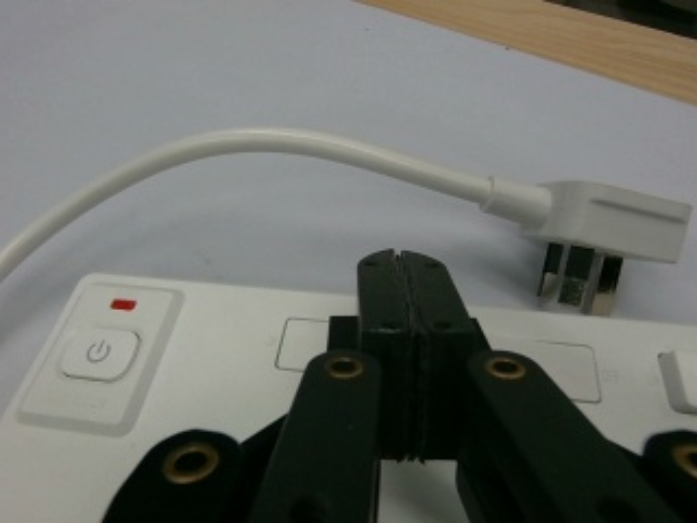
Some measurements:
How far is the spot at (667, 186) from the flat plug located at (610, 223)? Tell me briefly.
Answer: Close to 72 mm.
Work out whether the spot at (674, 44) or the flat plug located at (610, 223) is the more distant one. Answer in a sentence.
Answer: The spot at (674, 44) is the more distant one.
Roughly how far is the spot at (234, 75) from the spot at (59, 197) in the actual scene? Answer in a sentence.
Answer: My estimate is 98 mm.
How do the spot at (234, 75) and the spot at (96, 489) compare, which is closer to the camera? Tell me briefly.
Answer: The spot at (96, 489).
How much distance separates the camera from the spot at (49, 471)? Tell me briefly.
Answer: Roughly 102 mm.
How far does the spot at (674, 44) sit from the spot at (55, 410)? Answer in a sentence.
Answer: It comes to 328 mm.
